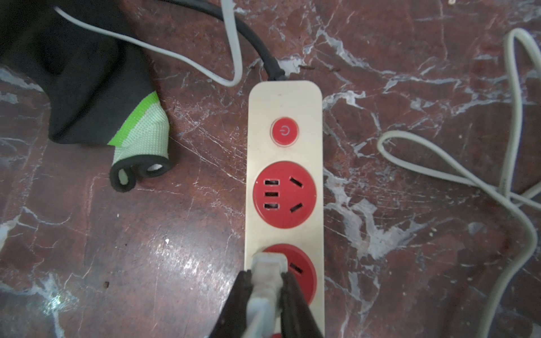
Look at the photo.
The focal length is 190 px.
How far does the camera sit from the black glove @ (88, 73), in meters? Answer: 0.140 meters from the camera.
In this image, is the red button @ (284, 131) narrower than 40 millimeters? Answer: yes
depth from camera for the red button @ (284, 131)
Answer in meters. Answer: Roughly 0.116 meters from the viewpoint.
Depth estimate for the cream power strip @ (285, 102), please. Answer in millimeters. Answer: I'd estimate 117 millimeters.
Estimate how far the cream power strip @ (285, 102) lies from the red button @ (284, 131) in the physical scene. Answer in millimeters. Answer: Roughly 17 millimeters.
